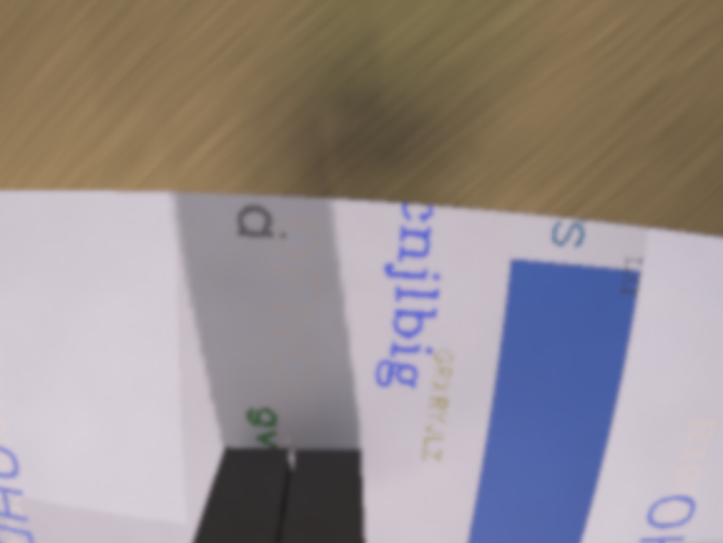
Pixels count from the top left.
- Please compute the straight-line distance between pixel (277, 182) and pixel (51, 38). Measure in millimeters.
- The vector from pixel (277, 182) to pixel (51, 38) has a length of 52 mm.
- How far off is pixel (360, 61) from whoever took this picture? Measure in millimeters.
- Seen from the camera, pixel (360, 61) lies at a depth of 100 mm.
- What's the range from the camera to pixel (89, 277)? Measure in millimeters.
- The range from the camera to pixel (89, 277) is 108 mm.
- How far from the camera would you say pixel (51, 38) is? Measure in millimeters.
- The estimated depth of pixel (51, 38) from the camera is 99 mm.
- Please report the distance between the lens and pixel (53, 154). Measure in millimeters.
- From the look of it, pixel (53, 154) is 103 mm from the camera.
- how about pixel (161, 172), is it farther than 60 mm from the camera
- yep
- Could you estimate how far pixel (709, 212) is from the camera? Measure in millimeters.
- The distance between the lens and pixel (709, 212) is 104 mm.
